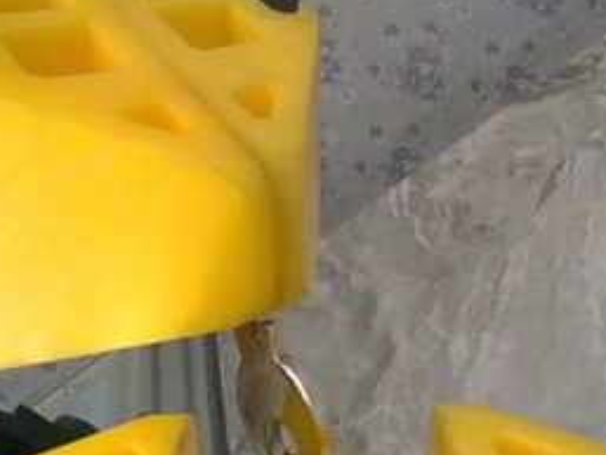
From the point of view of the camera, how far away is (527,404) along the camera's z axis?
0.47 metres

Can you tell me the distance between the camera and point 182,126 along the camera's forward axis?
82 mm

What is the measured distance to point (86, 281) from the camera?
84mm

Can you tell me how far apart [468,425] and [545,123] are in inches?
22.28

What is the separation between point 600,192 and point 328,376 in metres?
0.20

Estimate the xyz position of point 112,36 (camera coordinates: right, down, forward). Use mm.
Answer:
(-19, -19, 91)

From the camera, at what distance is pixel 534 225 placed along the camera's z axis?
1.849ft

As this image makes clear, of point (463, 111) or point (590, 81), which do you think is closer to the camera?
point (590, 81)

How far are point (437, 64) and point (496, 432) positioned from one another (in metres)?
0.65

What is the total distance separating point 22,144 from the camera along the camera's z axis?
0.08 metres

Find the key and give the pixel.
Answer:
[262,383]

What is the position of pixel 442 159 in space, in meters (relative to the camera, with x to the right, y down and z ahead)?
(0.102, -0.051, 0.675)

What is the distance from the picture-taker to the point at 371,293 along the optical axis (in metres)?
0.62

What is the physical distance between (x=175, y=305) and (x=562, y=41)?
2.258 feet

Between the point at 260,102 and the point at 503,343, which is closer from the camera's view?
the point at 260,102

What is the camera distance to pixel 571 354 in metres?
0.48

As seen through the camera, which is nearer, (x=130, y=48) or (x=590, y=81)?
(x=130, y=48)

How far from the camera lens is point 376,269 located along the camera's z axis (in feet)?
2.07
